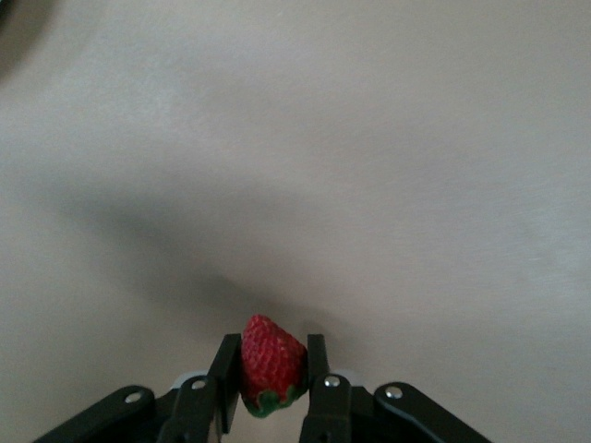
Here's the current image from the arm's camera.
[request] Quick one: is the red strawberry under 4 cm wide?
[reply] yep
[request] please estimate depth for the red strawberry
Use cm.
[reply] 13.0
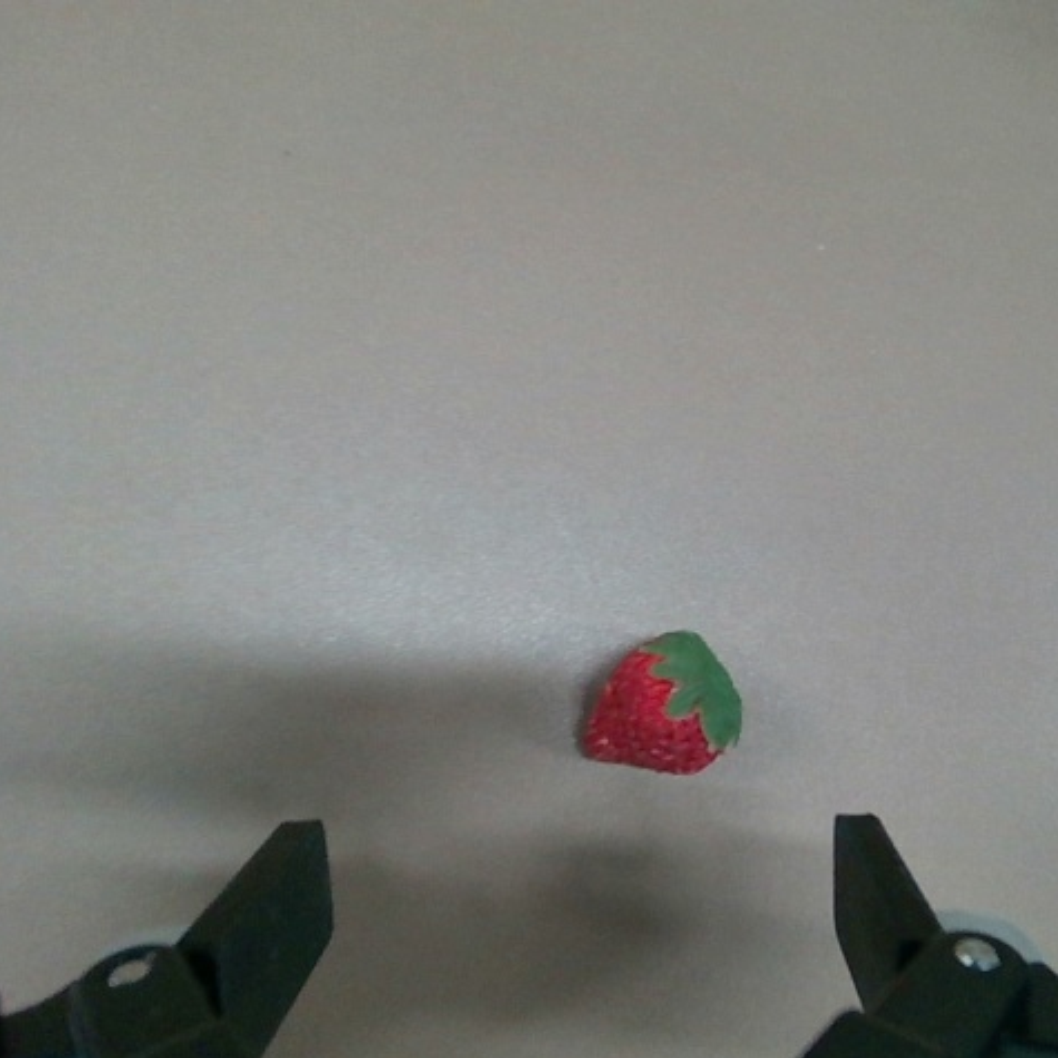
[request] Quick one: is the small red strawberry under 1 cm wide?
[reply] nope
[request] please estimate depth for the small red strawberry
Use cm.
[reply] 18.6
